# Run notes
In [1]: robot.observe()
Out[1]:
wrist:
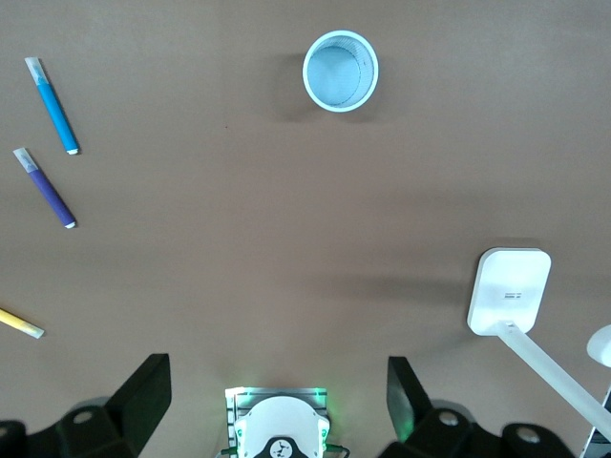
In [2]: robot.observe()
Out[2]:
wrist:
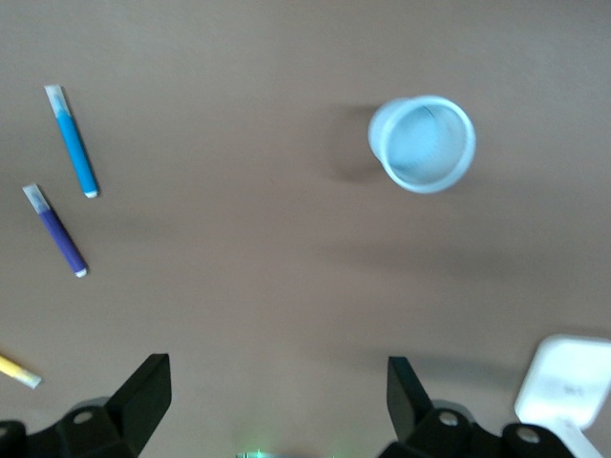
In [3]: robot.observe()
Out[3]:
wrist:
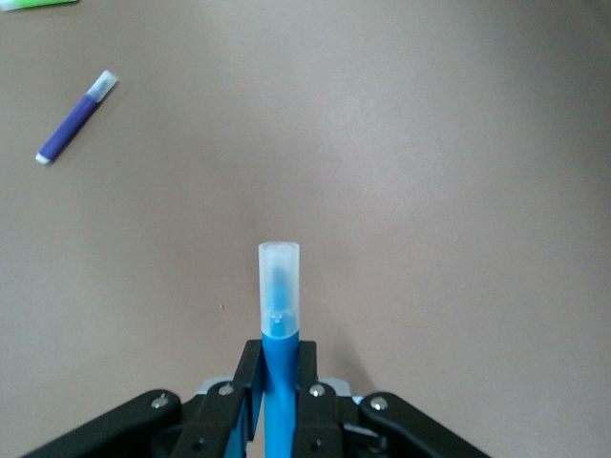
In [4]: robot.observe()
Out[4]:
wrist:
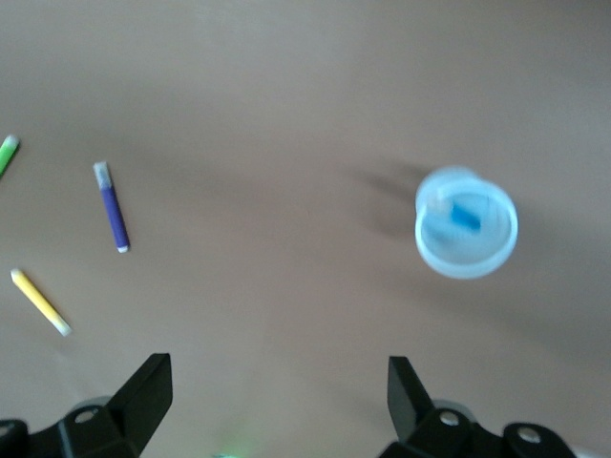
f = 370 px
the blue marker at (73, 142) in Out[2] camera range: 17.4 inches
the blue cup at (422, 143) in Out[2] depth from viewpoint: 17.5 inches
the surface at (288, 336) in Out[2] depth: 21.7 inches
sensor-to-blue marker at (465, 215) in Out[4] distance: 16.6 inches
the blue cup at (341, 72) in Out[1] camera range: 20.5 inches
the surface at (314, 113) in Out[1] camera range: 21.3 inches
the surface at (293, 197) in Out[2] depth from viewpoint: 18.7 inches
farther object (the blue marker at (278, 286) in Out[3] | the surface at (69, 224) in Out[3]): The surface at (69, 224) in Out[3]
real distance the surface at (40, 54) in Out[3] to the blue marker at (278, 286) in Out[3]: 21.1 inches
